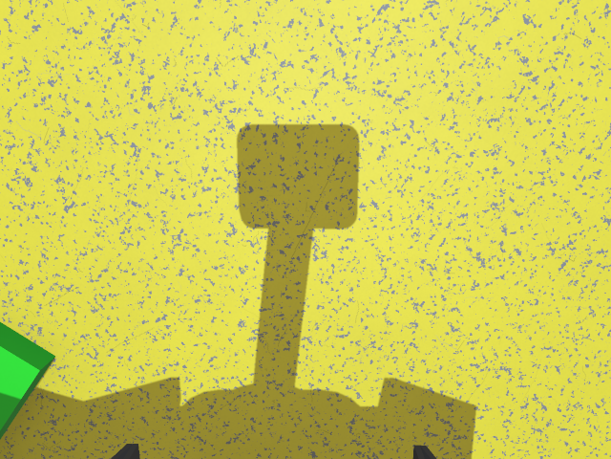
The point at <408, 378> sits 0.158 m from the camera.
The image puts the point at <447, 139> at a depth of 0.138 m.
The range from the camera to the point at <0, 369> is 0.149 m.
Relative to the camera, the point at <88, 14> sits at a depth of 0.131 m.
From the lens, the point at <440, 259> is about 0.148 m away.
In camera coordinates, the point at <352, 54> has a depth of 0.133 m.
